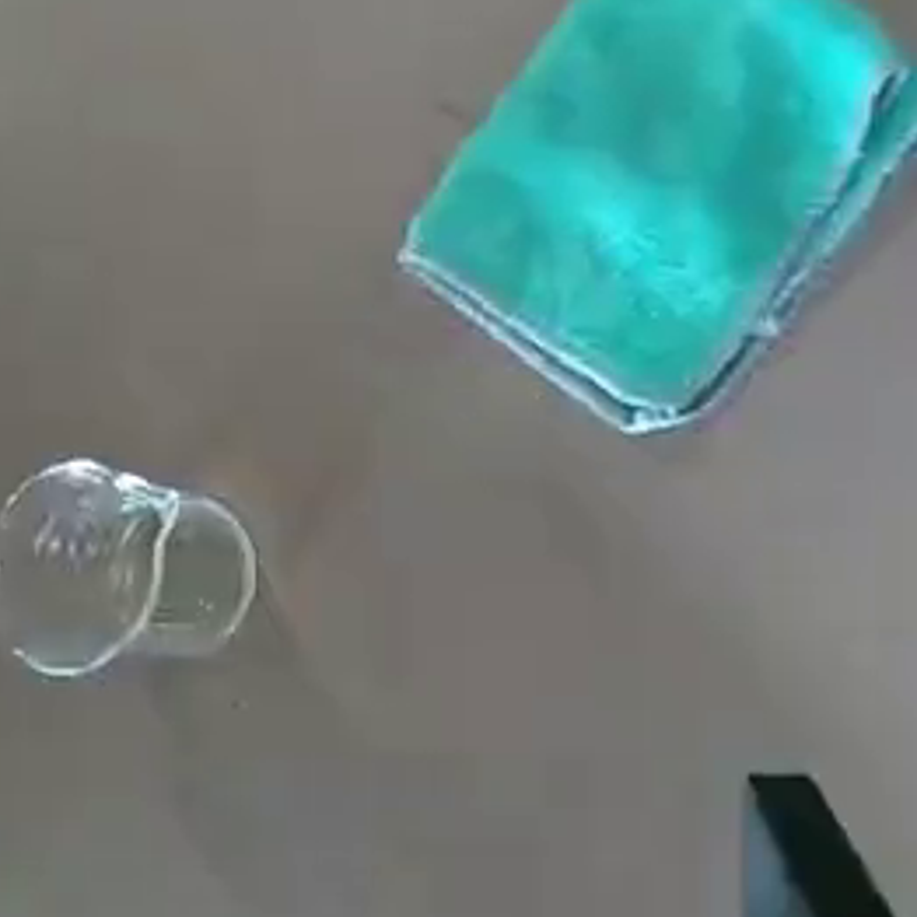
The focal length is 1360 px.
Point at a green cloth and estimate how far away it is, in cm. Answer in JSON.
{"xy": [712, 120], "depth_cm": 41.3}
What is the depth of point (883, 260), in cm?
40.6
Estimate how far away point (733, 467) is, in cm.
40.6
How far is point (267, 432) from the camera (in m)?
0.45
